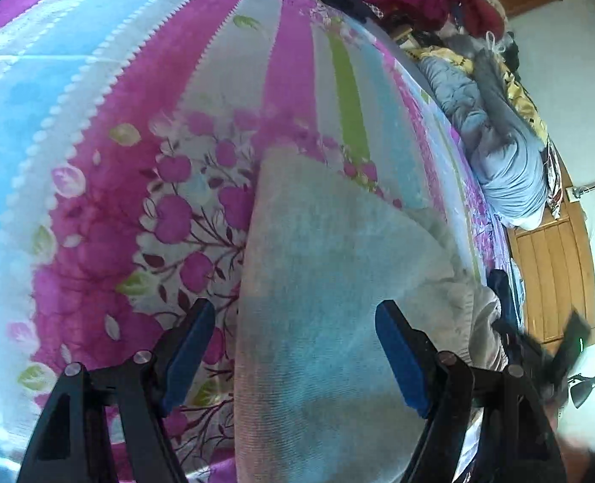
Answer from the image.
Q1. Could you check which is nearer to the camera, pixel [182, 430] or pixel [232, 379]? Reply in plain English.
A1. Between pixel [182, 430] and pixel [232, 379], the one more in the foreground is pixel [182, 430].

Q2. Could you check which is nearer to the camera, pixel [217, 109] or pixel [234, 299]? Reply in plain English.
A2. Between pixel [217, 109] and pixel [234, 299], the one more in the foreground is pixel [234, 299].

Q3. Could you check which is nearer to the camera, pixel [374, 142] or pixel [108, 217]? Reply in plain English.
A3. Between pixel [374, 142] and pixel [108, 217], the one more in the foreground is pixel [108, 217].

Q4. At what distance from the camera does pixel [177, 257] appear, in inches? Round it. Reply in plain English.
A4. The photo places pixel [177, 257] at a depth of 5 in.

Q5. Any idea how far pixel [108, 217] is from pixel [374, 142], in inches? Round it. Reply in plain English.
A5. Pixel [108, 217] and pixel [374, 142] sit about 11 in from each other.

